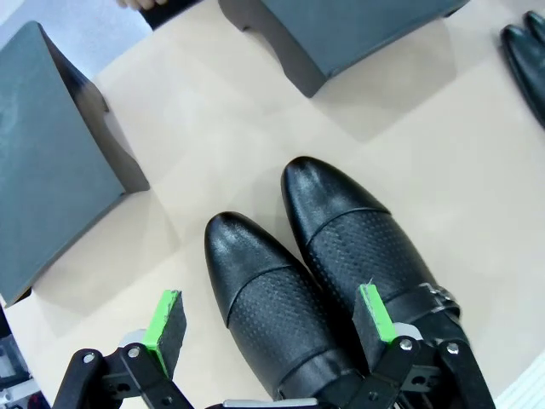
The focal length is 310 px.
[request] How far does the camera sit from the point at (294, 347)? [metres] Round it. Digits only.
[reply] 0.20
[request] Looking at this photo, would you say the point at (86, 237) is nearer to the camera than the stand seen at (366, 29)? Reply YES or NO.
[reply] NO
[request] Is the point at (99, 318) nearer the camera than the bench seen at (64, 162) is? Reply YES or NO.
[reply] NO
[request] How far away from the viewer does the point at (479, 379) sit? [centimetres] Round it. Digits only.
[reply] 7
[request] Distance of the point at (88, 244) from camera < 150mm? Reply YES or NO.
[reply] NO
